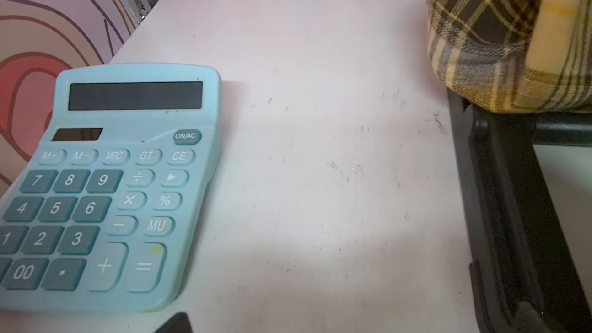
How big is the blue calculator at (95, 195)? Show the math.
Actual size ≈ 14.6 cm
Endpoints: (61, 310), (135, 63)
Apparent size = sqrt((135 - 61)^2 + (310 - 63)^2) = 258 px
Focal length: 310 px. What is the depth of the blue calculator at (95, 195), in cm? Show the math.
Depth = focal length * actual size / apparent size = 310 * 14.6 / 258 = 17.5 cm
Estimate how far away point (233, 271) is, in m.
0.17
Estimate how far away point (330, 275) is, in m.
0.17
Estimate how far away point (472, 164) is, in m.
0.19
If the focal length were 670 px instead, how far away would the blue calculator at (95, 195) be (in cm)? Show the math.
Depth = focal length * actual size / apparent size = 670 * 14.6 / 258 = 37.9 cm
